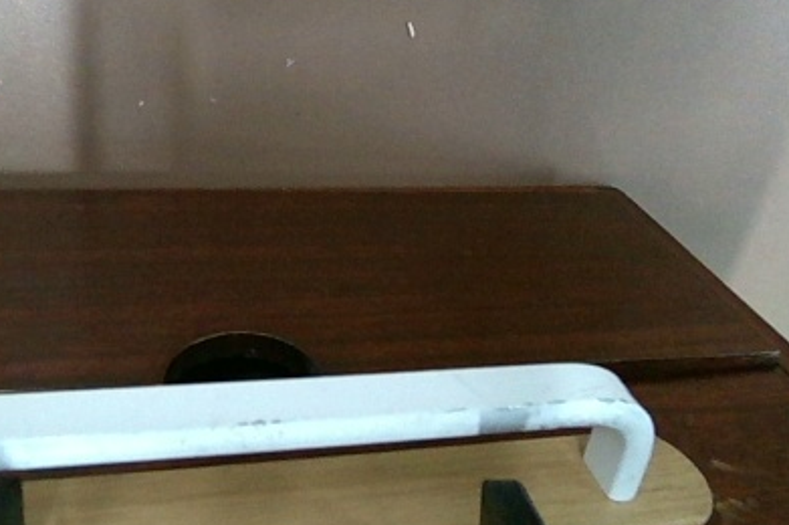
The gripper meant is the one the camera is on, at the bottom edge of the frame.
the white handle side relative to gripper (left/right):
left
